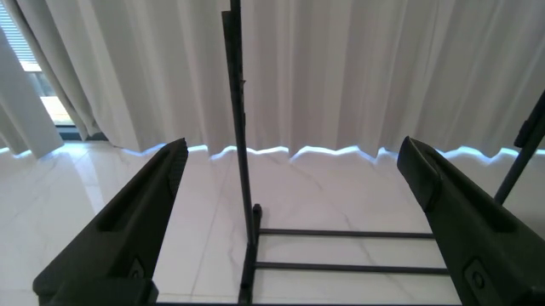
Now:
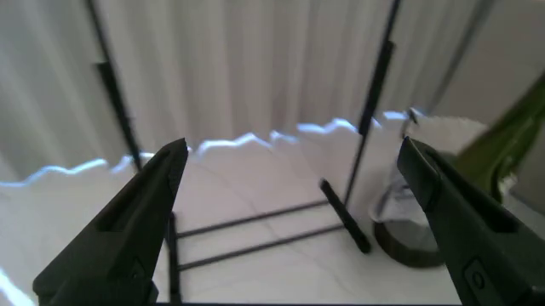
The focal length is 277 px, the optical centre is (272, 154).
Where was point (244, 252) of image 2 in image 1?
[330, 268]
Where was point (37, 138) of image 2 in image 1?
[160, 116]
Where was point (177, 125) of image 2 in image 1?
[280, 123]
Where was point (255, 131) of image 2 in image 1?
[360, 143]
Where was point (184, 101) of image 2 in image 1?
[292, 98]
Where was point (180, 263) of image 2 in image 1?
[257, 260]
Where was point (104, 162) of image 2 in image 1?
[206, 149]
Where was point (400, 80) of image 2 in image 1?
out of view
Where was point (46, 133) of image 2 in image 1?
[168, 112]
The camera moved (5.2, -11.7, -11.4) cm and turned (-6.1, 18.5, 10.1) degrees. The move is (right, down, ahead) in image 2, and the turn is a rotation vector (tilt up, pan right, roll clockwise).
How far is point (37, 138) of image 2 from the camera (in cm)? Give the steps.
Same point in image 1: (160, 116)
Lens distortion: small
With the camera's turn undone = (160, 116) rotated by (6.1, -18.5, -10.1) degrees = (22, 108)
Parallax in y = 108 - 138 = -30 px
Pixels from centre = 108 - 154 = -46 px
Depth = (focal length * move down - pixels from centre * move ahead) / parallax = (277 * (-11.7) - (-46) * (-11.4)) / (-30) = (-3240.9 - 524.4) / (-30) = -3765.3 / (-30) = 125.5 cm
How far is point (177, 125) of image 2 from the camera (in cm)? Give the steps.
Same point in image 1: (280, 123)
Lens distortion: small
With the camera's turn undone = (280, 123) rotated by (6.1, -18.5, -10.1) degrees = (179, 98)
Parallax in y = 98 - 125 = -27 px
Pixels from centre = 98 - 154 = -56 px
Depth = (focal length * move down - pixels from centre * move ahead) / parallax = (277 * (-11.7) - (-56) * (-11.4)) / (-27) = (-3240.9 - 638.4) / (-27) = -3879.3 / (-27) = 143.7 cm
